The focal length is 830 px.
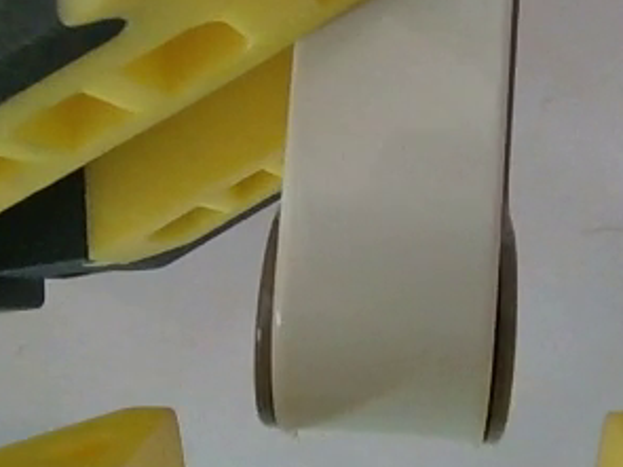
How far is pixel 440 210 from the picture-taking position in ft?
0.27

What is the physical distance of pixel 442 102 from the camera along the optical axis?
81 millimetres

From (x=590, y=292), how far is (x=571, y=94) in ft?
0.20

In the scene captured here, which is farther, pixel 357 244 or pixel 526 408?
pixel 526 408

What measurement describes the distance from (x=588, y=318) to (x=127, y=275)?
209 mm

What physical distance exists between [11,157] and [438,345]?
4.4cm

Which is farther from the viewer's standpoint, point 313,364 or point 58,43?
point 313,364

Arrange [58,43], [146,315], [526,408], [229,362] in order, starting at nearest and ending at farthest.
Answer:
[58,43], [526,408], [229,362], [146,315]

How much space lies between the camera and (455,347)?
0.08 m

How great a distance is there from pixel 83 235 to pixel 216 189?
0.02m

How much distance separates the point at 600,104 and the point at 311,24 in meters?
0.18

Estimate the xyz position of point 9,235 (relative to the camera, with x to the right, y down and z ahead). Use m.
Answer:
(-0.043, 0.000, 0.122)

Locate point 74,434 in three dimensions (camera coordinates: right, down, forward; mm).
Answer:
(-24, 20, 88)

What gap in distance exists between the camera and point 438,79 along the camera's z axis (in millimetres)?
81

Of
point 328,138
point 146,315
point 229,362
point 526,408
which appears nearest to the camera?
point 328,138

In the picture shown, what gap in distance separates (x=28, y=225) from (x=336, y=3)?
2.55 inches

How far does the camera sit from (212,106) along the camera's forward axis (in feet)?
0.36

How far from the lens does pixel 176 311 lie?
335 millimetres

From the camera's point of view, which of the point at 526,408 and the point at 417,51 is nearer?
the point at 417,51

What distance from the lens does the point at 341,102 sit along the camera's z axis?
3.24 inches

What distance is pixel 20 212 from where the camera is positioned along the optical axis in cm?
12.1

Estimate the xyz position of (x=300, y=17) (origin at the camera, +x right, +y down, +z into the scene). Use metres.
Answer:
(-0.001, -0.020, 0.076)

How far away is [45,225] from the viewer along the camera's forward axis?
0.12m
